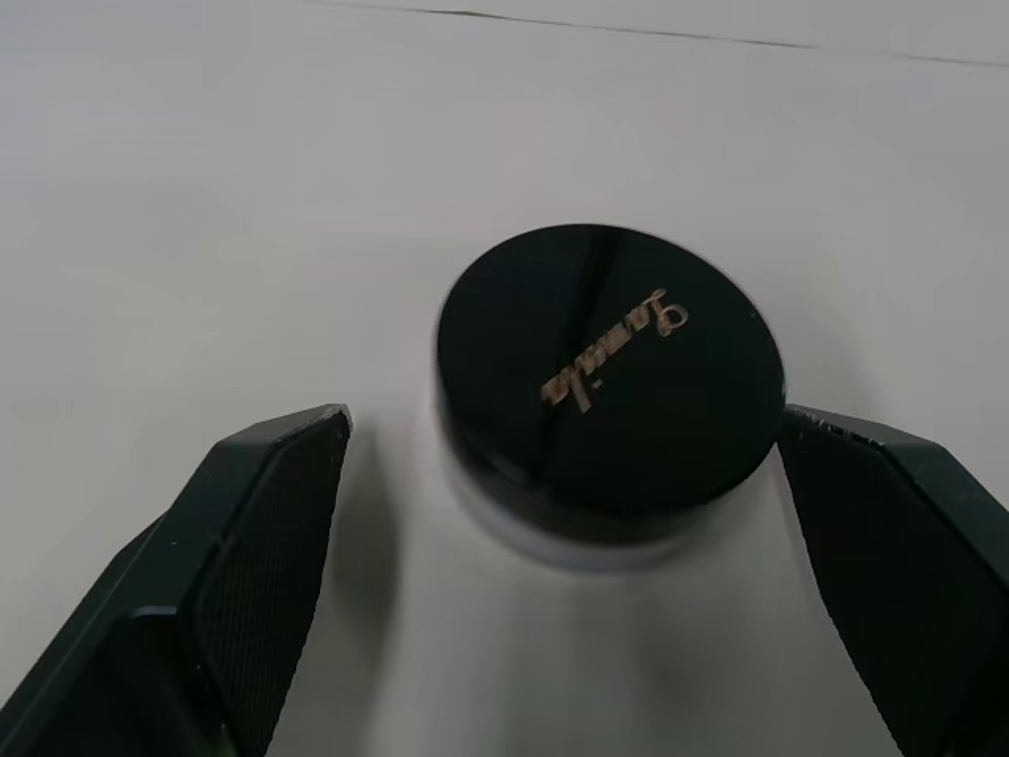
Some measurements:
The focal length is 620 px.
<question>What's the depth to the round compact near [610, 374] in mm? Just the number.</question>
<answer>89</answer>
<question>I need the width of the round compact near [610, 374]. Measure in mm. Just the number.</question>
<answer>50</answer>
